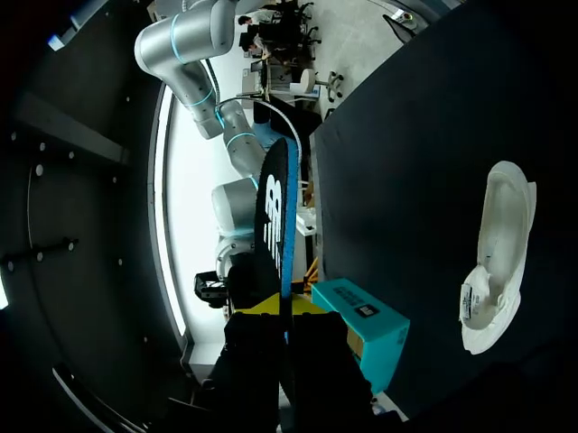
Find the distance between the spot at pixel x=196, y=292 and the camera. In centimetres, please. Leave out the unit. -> 199.6
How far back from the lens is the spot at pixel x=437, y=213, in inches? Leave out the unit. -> 11.3
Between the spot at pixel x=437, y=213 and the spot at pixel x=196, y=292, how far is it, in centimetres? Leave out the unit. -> 237.0
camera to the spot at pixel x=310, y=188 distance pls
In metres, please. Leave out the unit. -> 2.582
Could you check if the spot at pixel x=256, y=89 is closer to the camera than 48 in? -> no
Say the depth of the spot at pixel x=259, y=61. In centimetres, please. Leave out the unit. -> 259.3
